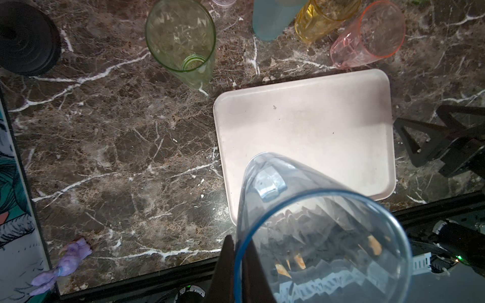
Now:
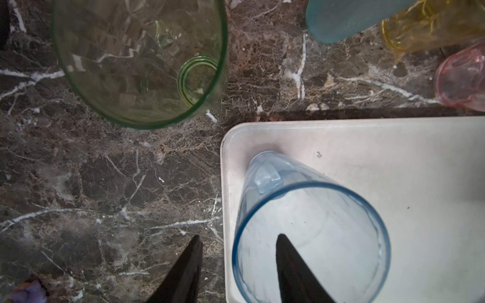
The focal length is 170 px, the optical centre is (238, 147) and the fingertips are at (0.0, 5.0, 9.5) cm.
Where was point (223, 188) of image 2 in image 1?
[218, 138]
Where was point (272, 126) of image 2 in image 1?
[243, 93]
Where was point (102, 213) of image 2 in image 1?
[133, 173]
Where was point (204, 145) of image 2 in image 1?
[202, 112]
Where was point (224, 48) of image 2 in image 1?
[213, 43]
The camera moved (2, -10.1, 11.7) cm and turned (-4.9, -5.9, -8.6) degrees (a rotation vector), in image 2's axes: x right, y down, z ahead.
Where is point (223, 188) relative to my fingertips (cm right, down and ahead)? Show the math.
Match in image 1: (218, 138)
Lens distortion: small
Without the rotation = (218, 138) rotated by (4.9, 5.9, 8.6) degrees = (238, 122)
Disparity in y = 122 − 188 = -66 px
Pixels from centre = 122 − 147 = -25 px
Depth = (focal length × move down − pixels from centre × move ahead) ÷ disparity = (170 × (-10.1) − (-25) × 11.7) ÷ (-66) = (-1717 − (-292.5)) ÷ (-66) = -1424.5 ÷ (-66) = 21.6 cm
Right of the camera ≈ -1.9 cm
Down from the camera ≈ 4.9 cm
From the fingertips = (right, down, depth) − fingertips = (-1.9, 4.9, 21.6) − (0.0, 5.0, 9.5) = (-1.9, -0.1, 12.1) cm
Would the fingertips close on that exact spot? no
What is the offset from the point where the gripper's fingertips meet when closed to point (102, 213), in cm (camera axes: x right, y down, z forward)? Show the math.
Match in image 1: (133, 173)
Lens distortion: small
Without the rotation = (133, 173) rotated by (4.9, 5.9, 8.6) degrees = (155, 144)
Disparity in y = 144 − 213 = -69 px
Pixels from centre = 144 − 147 = -3 px
Depth = (focal length × move down − pixels from centre × move ahead) ÷ disparity = (170 × (-10.1) − (-3) × 11.7) ÷ (-69) = (-1717 − (-35.1)) ÷ (-69) = -1681.9 ÷ (-69) = 24.4 cm
Right of the camera ≈ -19.5 cm
Down from the camera ≈ 9.0 cm
From the fingertips = (right, down, depth) − fingertips = (-19.5, 9.0, 24.4) − (0.0, 5.0, 9.5) = (-19.5, 4.0, 14.9) cm
Would the fingertips close on that exact spot? no
